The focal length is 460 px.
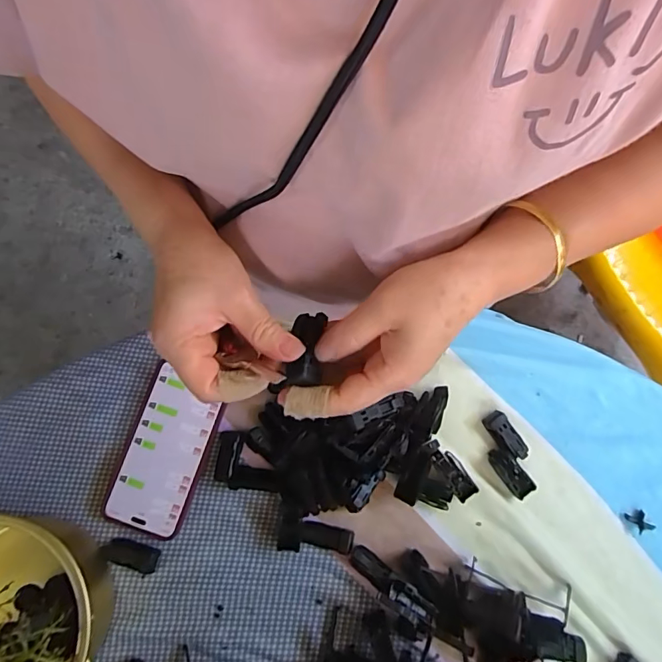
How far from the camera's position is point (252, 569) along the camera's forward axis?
1.414 feet

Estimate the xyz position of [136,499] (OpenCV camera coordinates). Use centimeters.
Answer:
(-18.2, 15.8, 43.4)

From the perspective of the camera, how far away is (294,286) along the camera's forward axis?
0.316 meters

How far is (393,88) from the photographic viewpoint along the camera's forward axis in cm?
17.1

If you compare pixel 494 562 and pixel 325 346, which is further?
pixel 494 562

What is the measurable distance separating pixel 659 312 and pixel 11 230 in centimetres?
172.8

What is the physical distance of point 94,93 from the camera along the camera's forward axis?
0.218 m

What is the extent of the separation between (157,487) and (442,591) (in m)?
0.279

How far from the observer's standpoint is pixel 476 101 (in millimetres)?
163

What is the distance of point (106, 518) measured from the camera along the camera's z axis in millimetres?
437

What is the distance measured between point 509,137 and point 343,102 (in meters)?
0.065

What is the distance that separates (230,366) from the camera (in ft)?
0.892

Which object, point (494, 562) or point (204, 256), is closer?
point (204, 256)

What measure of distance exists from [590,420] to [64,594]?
502 mm

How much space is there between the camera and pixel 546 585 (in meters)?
0.422

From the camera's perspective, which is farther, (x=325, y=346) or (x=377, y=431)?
(x=377, y=431)

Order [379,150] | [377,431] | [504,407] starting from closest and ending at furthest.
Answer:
1. [379,150]
2. [377,431]
3. [504,407]

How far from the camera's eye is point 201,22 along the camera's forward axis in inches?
6.42

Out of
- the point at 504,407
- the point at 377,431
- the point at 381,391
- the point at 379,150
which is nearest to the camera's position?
the point at 379,150

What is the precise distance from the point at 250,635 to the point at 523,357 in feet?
1.203

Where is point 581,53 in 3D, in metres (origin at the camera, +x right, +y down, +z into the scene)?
(0.082, -0.091, 0.152)

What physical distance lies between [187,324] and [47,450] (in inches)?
12.74

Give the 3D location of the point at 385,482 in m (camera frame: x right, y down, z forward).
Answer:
(0.051, 0.144, 0.440)
